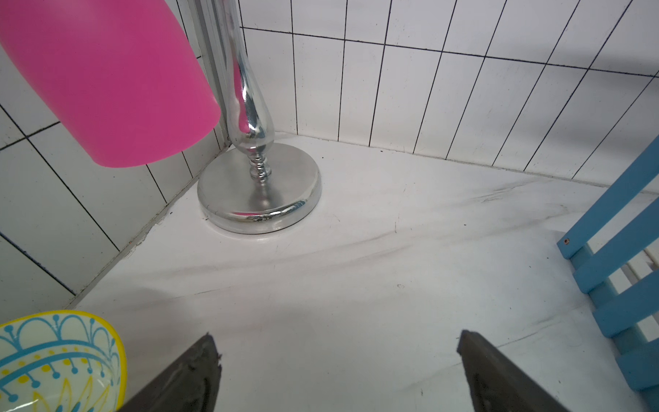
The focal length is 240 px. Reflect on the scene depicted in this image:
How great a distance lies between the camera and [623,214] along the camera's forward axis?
0.308m

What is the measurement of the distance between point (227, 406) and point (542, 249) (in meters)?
0.326

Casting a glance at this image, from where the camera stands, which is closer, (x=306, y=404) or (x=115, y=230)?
(x=306, y=404)

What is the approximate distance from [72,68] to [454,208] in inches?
13.35

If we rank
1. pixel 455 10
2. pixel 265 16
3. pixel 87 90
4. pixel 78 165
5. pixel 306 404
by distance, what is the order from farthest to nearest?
pixel 265 16 > pixel 455 10 > pixel 78 165 > pixel 306 404 > pixel 87 90

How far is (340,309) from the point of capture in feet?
0.690

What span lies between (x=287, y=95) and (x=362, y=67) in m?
0.125

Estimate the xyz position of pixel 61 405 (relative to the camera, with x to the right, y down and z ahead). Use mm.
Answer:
(-169, 117, 158)

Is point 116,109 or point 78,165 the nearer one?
point 116,109

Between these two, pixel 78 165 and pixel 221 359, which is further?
pixel 78 165

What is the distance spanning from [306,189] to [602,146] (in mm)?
425

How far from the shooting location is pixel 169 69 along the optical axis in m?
0.135

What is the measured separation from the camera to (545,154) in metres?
0.365

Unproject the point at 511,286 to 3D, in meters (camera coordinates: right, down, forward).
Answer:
(0.175, 0.072, 0.233)

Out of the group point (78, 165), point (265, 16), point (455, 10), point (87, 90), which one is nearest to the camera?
point (87, 90)

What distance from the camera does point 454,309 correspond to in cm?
21.5

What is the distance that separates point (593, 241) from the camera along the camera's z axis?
0.275m

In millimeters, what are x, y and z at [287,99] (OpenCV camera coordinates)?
(-67, -162, 397)

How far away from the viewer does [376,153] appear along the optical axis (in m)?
0.375

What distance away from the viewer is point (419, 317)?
209mm

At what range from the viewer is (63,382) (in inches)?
6.39

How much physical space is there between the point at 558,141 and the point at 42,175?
596 mm

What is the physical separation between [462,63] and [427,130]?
9.3cm
